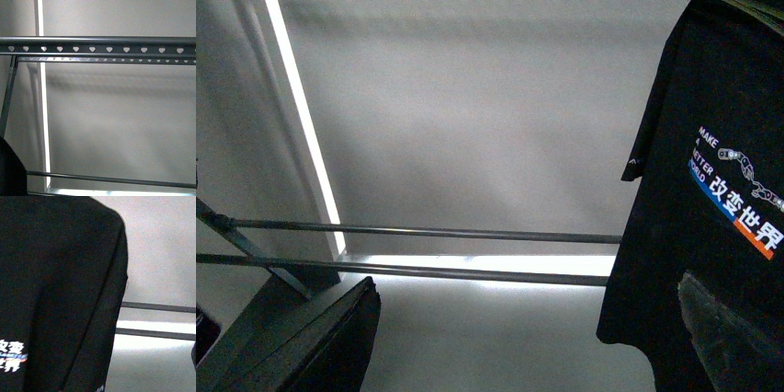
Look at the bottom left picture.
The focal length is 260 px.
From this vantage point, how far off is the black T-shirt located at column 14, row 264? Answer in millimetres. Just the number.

243

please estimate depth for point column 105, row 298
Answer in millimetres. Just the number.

307

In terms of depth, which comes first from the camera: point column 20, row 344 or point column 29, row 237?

point column 29, row 237

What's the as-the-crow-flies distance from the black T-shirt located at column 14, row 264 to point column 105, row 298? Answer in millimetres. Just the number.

114

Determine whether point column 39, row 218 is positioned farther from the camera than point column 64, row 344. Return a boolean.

false

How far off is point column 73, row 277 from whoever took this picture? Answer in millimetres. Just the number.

283

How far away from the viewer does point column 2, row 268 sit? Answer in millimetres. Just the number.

240

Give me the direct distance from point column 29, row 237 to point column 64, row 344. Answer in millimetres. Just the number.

146

